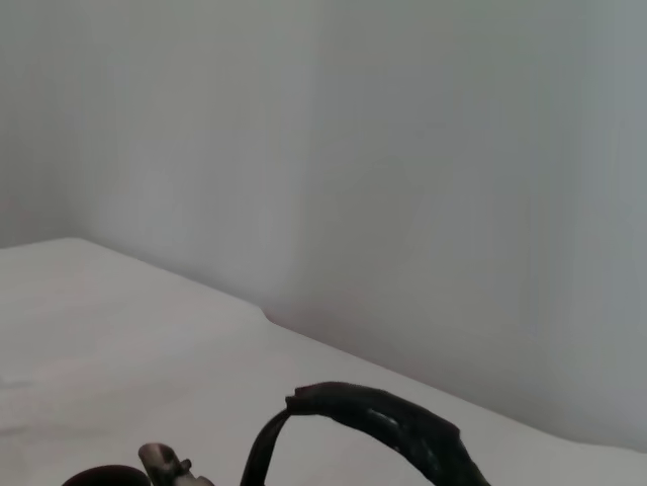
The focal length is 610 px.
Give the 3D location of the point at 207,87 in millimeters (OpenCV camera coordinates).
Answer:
(-140, -179, 701)

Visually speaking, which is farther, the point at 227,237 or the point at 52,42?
the point at 52,42

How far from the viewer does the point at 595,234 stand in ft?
1.501

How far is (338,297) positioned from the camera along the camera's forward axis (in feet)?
2.073

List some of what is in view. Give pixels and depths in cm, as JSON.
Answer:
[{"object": "pale wall", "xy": [455, 182], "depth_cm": 52.2}]

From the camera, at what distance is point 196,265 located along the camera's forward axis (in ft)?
2.546

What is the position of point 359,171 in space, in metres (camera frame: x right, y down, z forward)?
(0.028, -0.070, 0.585)

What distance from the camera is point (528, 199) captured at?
1.588 ft

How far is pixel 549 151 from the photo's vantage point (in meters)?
0.466

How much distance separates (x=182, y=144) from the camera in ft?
2.458

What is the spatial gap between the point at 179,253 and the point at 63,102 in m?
0.315

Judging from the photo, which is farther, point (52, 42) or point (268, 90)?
point (52, 42)

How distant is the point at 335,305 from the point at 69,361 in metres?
0.256

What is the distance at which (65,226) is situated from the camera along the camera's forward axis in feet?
3.215

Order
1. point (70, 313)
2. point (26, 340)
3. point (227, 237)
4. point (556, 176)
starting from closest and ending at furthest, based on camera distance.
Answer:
point (556, 176)
point (26, 340)
point (70, 313)
point (227, 237)

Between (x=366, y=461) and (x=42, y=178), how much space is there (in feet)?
2.606

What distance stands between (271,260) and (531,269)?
29.7 cm

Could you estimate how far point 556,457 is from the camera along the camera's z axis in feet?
1.468
